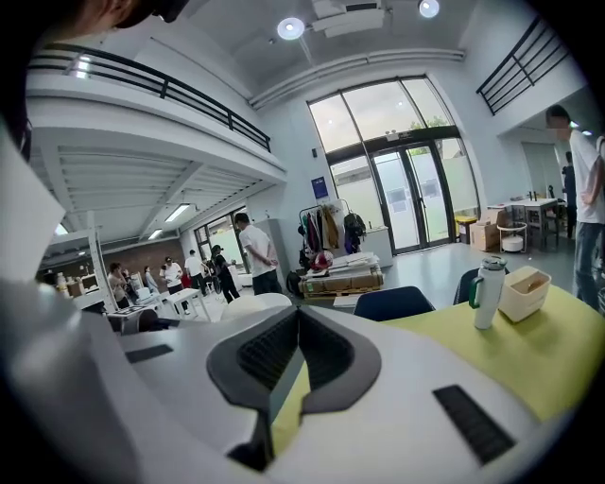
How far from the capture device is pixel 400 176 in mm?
2668

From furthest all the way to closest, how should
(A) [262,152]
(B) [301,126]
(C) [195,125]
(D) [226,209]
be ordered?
(D) [226,209], (B) [301,126], (A) [262,152], (C) [195,125]

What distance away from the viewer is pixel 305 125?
2.927 m

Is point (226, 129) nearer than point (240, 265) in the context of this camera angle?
Yes

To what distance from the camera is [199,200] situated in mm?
3370

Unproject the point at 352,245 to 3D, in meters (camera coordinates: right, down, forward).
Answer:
(0.989, 0.119, 2.669)

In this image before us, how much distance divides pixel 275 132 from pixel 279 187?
4.951ft

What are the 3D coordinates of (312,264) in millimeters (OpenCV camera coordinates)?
(197, 429, 2415)

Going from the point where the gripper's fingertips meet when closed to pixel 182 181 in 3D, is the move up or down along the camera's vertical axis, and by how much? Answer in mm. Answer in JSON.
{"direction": "up", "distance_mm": 1000}

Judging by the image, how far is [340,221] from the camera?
2745 millimetres

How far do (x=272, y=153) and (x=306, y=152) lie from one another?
0.923 metres

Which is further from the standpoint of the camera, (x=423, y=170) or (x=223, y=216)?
(x=223, y=216)

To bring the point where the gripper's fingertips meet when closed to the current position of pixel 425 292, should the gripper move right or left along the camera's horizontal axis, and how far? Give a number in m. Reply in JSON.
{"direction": "right", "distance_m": 1.714}

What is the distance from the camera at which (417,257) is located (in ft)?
8.112

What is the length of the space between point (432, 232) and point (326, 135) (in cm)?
336.5

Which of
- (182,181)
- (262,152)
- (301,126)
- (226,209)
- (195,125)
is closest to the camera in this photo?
(195,125)

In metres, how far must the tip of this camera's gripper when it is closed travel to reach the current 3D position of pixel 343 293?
2.119

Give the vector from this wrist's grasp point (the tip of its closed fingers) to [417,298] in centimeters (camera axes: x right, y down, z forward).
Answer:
(53.7, 21.6, 41.2)

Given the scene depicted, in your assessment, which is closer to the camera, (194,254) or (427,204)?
(427,204)

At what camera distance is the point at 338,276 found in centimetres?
204.7

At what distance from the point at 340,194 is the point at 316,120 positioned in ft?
6.739

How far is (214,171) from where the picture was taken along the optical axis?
2.323 m

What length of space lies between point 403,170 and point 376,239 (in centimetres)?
173.9

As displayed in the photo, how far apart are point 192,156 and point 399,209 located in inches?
150.57

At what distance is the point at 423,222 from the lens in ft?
8.552

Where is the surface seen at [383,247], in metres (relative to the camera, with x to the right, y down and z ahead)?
(1.618, 0.159, 2.581)

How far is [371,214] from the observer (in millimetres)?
3009
